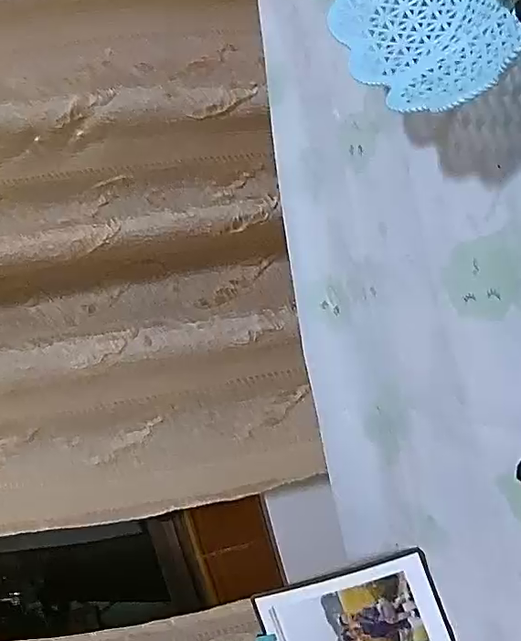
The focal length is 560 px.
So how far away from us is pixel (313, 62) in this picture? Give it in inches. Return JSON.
{"value_in": 17.2}
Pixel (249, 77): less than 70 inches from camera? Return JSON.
{"value": true}
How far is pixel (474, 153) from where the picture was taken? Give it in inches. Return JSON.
{"value_in": 10.2}
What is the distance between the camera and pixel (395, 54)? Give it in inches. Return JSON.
{"value_in": 9.7}
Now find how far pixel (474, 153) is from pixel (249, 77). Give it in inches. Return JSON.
{"value_in": 20.4}
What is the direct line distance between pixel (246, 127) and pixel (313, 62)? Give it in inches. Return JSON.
{"value_in": 11.9}
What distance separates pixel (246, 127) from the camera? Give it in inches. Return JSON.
{"value_in": 28.7}
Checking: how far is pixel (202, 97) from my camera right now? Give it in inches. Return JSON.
{"value_in": 26.7}
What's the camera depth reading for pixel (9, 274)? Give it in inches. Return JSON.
{"value_in": 26.0}
